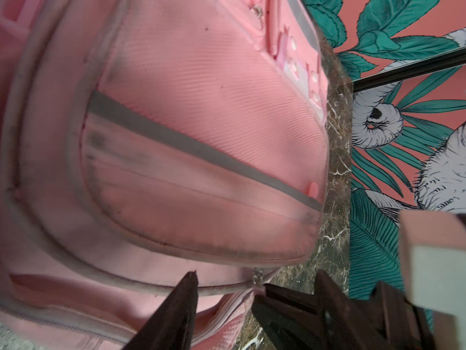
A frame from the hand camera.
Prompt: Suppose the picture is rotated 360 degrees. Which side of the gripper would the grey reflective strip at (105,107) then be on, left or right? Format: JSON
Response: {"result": "left"}

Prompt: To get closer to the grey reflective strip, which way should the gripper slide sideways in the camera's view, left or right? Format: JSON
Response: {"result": "left"}

